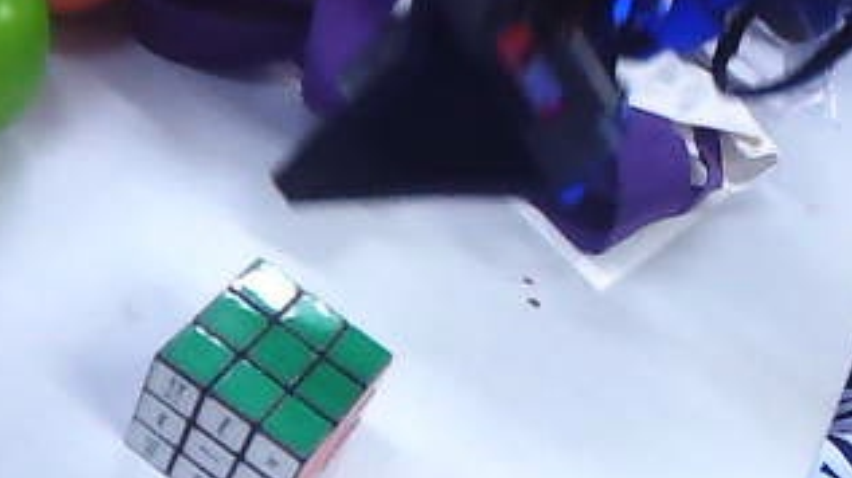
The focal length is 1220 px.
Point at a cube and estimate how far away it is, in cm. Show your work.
Pixel: (253, 398)
Endpoints: (176, 334), (330, 455)
Size in the image = √((330 - 176)² + (455 - 334)²) = 196 px
Physical size ≈ 6.1 cm
Distance from the camera = focal length · physical size / size in the image = 1220 · 6.1 / 196 = 38.0 cm
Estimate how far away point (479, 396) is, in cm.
49.0
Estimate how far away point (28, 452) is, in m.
0.401
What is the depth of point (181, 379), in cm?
37.4
